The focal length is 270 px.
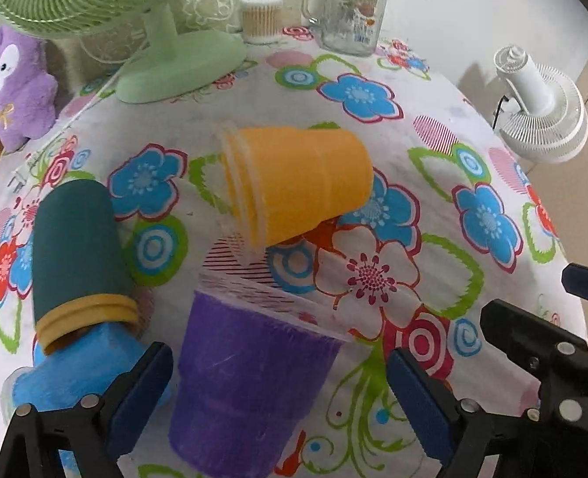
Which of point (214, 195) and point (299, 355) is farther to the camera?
point (214, 195)

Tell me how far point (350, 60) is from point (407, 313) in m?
0.305

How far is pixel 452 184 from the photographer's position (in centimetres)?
20.0

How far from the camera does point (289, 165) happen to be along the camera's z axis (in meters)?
0.118

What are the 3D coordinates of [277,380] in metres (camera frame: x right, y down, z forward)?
(-0.005, 0.046, 0.079)

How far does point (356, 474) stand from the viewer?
0.107 m

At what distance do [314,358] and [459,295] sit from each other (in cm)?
13.0

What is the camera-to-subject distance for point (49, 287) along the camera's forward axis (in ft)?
0.305

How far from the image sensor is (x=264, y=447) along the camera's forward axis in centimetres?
8.0

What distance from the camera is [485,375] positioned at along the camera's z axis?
13.3cm

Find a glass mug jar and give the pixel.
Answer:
[348,18]

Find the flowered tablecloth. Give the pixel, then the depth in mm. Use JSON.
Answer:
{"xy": [429, 190], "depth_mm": 194}

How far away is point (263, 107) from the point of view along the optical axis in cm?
22.8

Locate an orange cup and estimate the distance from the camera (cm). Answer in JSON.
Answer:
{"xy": [297, 187], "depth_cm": 12.0}

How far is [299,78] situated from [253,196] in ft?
0.704

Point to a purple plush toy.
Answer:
(19, 86)

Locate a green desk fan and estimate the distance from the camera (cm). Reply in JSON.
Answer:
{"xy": [169, 50], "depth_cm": 24.1}

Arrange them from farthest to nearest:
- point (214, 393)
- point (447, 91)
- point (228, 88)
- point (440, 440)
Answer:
point (447, 91), point (228, 88), point (214, 393), point (440, 440)

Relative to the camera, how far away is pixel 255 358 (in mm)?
78

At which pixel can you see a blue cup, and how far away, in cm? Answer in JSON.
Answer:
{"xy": [73, 379], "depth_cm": 7.4}

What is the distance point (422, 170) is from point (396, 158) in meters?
0.024

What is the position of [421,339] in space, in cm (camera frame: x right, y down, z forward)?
(8.0, 6.0, 14.4)

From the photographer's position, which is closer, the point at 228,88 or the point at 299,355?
the point at 299,355
